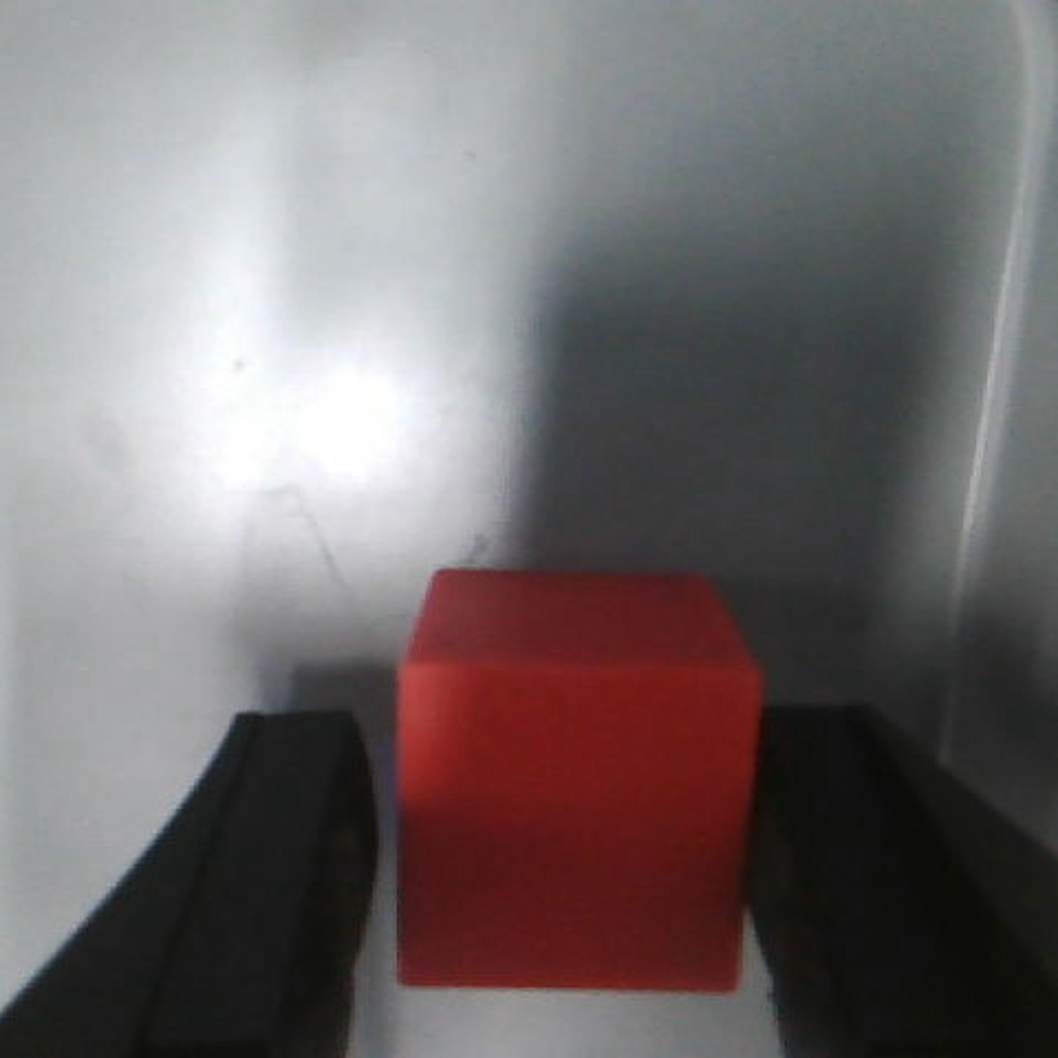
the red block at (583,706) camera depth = 10.5 cm
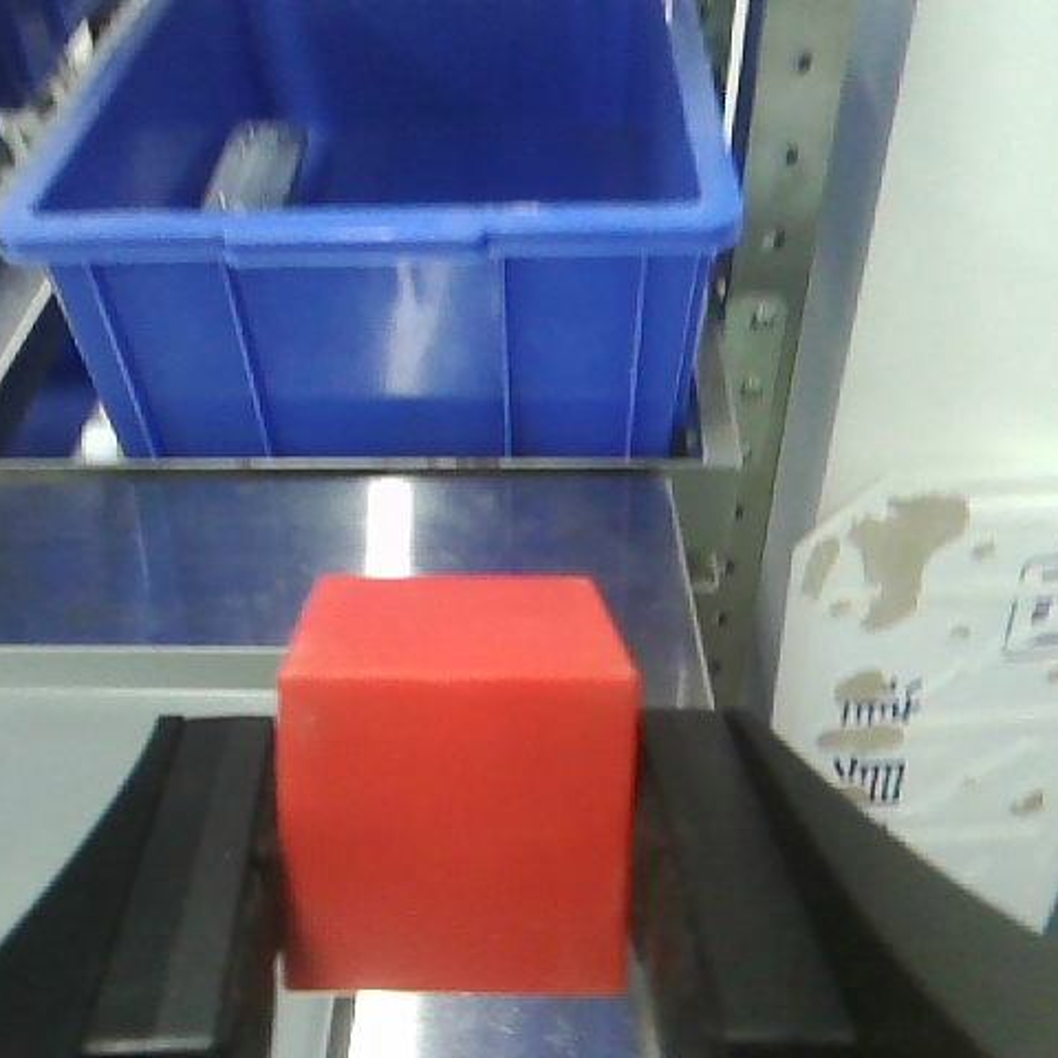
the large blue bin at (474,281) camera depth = 51.9 cm
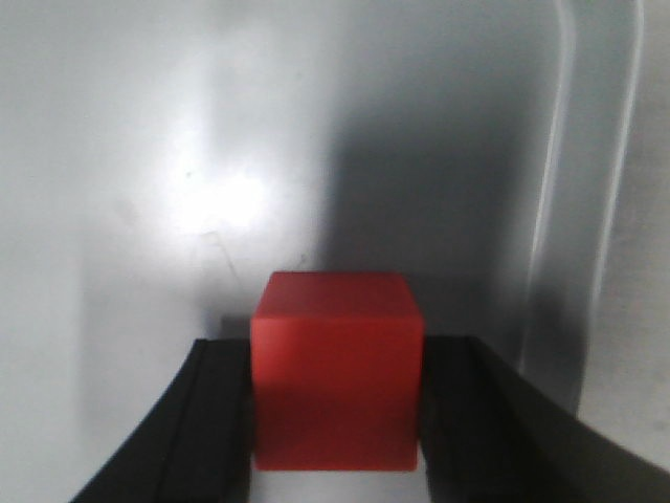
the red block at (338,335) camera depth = 10.4 cm
